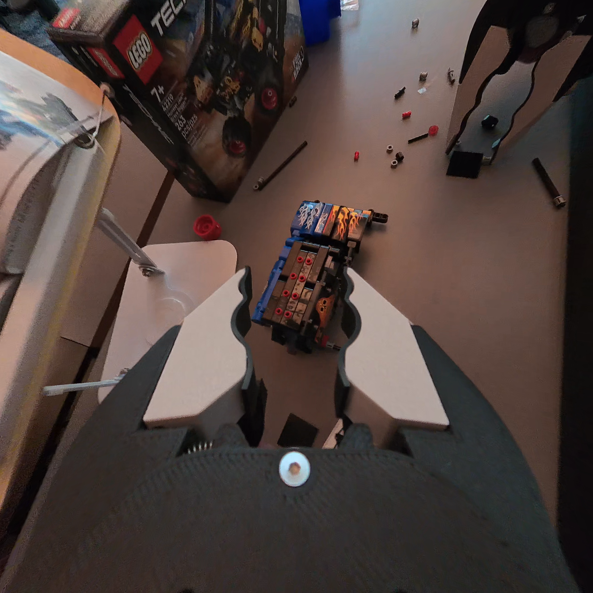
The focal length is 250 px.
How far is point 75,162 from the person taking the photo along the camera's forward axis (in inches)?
6.46

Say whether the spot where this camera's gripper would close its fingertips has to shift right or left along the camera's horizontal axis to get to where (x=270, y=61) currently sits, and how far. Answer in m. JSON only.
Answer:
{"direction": "left", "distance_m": 0.033}

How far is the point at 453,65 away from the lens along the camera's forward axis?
331 mm

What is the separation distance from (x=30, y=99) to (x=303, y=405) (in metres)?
0.310

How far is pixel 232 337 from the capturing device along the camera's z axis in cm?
8.6

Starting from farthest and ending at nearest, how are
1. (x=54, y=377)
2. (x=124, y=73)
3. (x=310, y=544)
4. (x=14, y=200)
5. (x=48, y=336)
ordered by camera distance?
1. (x=54, y=377)
2. (x=124, y=73)
3. (x=48, y=336)
4. (x=14, y=200)
5. (x=310, y=544)

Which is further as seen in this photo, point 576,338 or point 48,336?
point 576,338

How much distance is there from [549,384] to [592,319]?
0.065 metres

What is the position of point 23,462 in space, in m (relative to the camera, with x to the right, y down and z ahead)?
(-0.345, 0.209, 0.314)

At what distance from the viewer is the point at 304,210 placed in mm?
259

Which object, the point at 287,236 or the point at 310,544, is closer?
the point at 310,544

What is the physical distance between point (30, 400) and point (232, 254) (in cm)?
22.6

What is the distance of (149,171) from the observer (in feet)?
1.348

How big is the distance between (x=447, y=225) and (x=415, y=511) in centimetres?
29.8

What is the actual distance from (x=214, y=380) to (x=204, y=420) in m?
0.011

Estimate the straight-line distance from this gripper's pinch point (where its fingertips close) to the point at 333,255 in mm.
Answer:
77

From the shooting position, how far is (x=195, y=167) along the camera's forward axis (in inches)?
11.46

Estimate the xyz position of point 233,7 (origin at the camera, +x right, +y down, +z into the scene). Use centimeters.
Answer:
(-6.3, -28.9, 24.9)

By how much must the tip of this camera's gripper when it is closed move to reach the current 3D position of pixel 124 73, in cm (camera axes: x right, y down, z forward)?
(-13.8, -16.2, 4.7)

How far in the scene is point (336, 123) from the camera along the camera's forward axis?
350 mm

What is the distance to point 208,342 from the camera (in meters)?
0.084

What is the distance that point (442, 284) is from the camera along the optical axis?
0.855 feet

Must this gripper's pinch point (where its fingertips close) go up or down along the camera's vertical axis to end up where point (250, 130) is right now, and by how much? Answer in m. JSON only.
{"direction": "up", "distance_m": 0.207}

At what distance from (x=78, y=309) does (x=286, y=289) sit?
35.0cm

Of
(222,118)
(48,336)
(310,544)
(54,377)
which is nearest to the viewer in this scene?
(310,544)

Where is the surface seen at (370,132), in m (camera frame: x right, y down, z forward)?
(0.099, -0.219, 0.333)
